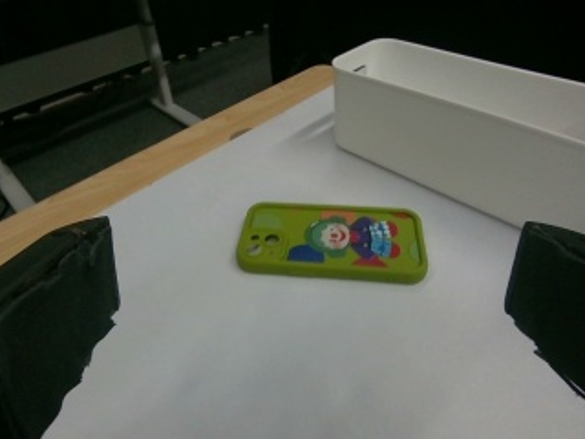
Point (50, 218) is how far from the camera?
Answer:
40.2 centimeters
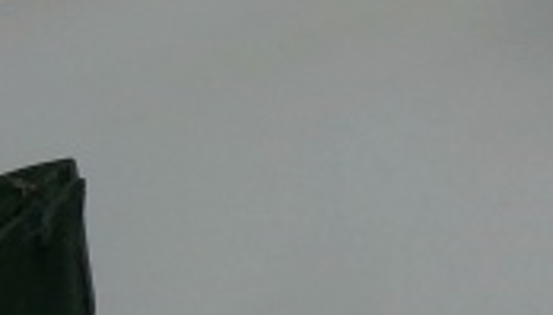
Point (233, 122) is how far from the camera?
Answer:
28.4 centimeters
